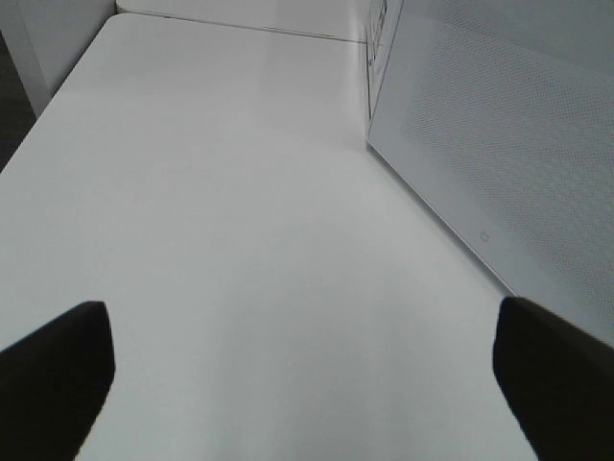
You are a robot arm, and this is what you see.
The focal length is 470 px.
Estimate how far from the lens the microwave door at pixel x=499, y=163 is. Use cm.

35.7

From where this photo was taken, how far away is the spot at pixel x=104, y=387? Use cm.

11.5

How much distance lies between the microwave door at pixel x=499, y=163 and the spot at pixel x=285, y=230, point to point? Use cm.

18.6

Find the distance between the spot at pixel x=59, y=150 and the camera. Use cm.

47.2

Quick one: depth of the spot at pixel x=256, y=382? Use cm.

33.1

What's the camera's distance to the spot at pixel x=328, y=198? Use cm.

46.2

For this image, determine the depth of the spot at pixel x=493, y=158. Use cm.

36.2

